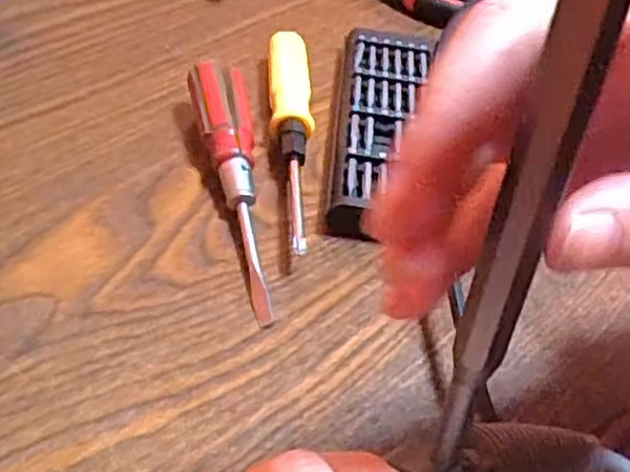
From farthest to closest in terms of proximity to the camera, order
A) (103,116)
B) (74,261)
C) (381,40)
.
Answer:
(381,40) > (103,116) > (74,261)

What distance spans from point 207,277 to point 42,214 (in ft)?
0.237

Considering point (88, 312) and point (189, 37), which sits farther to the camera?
point (189, 37)

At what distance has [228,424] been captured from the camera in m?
0.240

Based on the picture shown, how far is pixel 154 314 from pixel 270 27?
0.730ft

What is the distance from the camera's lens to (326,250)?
0.303m

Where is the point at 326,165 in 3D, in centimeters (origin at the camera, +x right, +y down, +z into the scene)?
(0.5, -3.2, 33.9)

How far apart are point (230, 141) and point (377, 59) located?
0.118 metres

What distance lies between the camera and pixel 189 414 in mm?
241

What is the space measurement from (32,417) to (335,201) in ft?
0.453

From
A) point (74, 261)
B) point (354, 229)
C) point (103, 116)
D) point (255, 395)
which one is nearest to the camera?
point (255, 395)

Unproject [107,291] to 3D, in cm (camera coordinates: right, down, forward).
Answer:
(-7.5, 2.0, 27.4)

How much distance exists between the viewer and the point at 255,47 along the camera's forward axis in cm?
41.3

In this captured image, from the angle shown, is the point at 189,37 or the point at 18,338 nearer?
the point at 18,338

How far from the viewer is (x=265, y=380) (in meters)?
0.254

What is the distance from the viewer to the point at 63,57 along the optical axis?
0.377 metres

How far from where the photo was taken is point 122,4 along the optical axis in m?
0.421

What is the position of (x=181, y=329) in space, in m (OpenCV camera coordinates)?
(-0.047, 0.033, 0.265)

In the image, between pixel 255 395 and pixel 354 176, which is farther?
pixel 354 176

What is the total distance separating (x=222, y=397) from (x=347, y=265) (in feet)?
0.261

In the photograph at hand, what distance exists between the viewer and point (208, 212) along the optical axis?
12.26 inches

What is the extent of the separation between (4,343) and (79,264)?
43mm

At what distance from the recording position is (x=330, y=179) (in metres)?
0.330
